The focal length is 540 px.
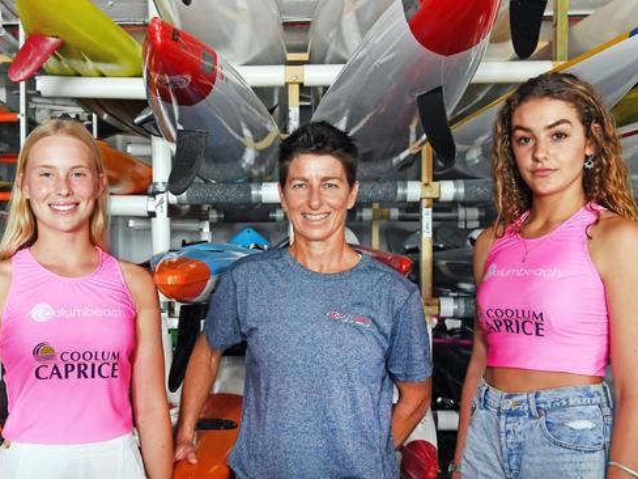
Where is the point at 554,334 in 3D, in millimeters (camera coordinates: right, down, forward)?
(486, 195, 1107)

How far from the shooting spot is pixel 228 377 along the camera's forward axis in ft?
6.73

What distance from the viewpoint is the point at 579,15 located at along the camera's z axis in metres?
3.14

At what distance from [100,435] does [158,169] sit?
1143mm

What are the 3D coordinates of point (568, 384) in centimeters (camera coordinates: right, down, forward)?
(51, 30, 110)

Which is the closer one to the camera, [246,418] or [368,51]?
[246,418]

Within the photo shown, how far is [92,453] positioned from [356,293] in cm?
66

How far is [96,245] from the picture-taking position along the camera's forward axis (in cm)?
130

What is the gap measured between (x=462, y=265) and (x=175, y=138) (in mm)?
1348

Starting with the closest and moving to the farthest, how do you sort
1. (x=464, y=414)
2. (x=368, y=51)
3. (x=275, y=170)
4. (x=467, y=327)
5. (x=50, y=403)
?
(x=50, y=403) < (x=464, y=414) < (x=368, y=51) < (x=275, y=170) < (x=467, y=327)

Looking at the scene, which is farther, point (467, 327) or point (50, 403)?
point (467, 327)

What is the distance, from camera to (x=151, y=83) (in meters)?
1.50

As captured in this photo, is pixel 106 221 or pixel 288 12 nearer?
pixel 106 221

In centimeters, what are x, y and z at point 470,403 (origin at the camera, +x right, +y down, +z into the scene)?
(38, 41, 134)

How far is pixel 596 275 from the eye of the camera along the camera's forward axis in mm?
1087

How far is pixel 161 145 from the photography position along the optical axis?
206 cm

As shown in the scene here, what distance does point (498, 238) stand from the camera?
1.34 m

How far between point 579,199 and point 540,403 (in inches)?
18.0

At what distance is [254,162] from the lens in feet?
6.90

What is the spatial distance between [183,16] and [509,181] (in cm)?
124

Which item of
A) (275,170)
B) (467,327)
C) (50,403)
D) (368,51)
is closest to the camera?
(50,403)

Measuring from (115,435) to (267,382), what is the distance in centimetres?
35

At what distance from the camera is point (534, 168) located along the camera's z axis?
3.83ft
